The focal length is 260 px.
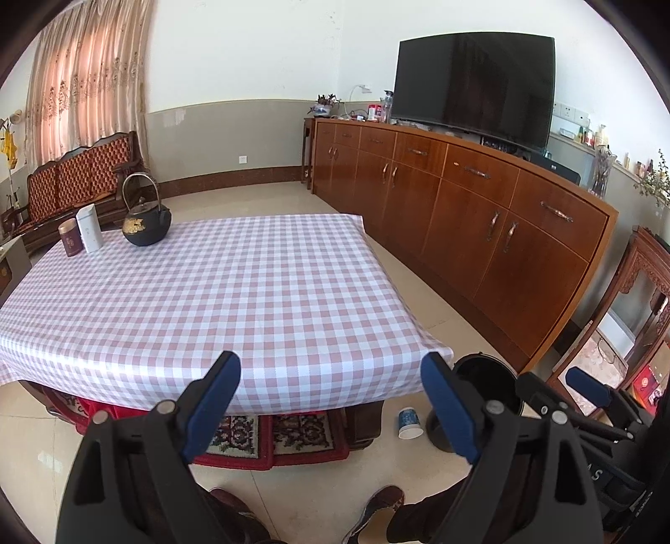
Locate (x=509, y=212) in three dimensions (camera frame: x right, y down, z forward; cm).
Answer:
(68.7, -27.2, 75.6)

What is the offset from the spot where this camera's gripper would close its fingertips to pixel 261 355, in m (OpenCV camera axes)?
(-0.087, 0.059, 0.191)

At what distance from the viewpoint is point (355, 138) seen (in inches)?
61.50

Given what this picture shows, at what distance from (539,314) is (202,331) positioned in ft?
3.41

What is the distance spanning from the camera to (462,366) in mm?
598

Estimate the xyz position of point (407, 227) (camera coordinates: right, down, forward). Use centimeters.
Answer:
(44.0, -31.6, 133.1)

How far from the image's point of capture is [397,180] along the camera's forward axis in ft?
4.29

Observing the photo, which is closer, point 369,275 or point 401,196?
point 369,275

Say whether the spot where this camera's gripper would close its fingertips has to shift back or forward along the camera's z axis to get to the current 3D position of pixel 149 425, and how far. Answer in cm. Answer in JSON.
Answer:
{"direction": "back", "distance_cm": 7.3}

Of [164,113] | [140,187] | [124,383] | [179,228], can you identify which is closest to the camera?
[124,383]

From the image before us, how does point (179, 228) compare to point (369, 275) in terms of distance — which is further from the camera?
point (179, 228)

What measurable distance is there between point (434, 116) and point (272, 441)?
1758mm

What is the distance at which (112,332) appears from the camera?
31.2 centimetres

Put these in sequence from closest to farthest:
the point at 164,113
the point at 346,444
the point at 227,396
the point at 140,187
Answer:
1. the point at 227,396
2. the point at 346,444
3. the point at 164,113
4. the point at 140,187

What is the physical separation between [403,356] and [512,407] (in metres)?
0.48

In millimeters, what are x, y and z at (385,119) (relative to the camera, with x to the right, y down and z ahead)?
(452, -1279, 1640)

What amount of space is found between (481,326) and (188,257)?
1139mm

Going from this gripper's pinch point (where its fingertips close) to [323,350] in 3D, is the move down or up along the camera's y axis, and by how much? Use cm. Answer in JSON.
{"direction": "down", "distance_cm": 5.4}

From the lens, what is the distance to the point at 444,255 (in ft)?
3.70

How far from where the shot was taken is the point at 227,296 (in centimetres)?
41.8

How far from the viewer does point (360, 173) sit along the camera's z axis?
161.2 centimetres

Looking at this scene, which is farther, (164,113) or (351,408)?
(164,113)

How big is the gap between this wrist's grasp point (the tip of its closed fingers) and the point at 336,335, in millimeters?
236

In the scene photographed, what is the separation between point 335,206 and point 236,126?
1414mm

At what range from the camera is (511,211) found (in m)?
0.75

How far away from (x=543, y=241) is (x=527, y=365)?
488mm

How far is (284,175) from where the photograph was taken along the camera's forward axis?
8.921 ft
